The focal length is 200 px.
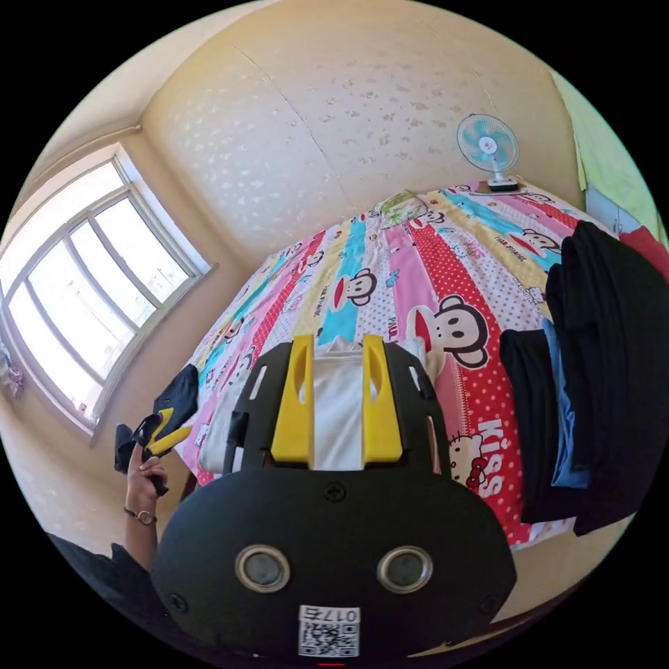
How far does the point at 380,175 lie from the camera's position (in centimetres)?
109.5

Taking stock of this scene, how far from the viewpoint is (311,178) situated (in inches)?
47.34

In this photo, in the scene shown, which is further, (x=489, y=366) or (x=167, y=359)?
(x=167, y=359)

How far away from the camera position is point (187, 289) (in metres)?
1.51

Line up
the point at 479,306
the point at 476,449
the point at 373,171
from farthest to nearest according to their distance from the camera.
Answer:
the point at 373,171 > the point at 479,306 > the point at 476,449

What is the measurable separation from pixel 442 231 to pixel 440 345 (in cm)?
58.9

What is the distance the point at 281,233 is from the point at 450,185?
1.48m

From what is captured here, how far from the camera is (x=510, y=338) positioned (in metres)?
0.25

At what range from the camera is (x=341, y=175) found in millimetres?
1157

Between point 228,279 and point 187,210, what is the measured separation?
3.061 feet

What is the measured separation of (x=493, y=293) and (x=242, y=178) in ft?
6.45

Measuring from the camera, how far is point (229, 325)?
3.485 feet

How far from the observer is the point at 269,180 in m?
1.25

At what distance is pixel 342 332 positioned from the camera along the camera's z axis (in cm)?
56.4

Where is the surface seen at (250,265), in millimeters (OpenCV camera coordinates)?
(-965, -847, 1999)

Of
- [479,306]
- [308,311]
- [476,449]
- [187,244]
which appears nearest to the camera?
[476,449]

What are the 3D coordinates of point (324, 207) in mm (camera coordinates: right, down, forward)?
(-94, -1079, 1381)

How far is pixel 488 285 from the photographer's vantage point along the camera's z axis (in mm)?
404

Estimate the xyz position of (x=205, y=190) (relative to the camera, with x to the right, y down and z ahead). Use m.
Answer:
(-1.302, -1.488, 1.345)

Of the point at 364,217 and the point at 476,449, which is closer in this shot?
the point at 476,449

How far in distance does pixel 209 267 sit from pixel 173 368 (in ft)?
3.49

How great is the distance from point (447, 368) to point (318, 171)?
1.59 metres
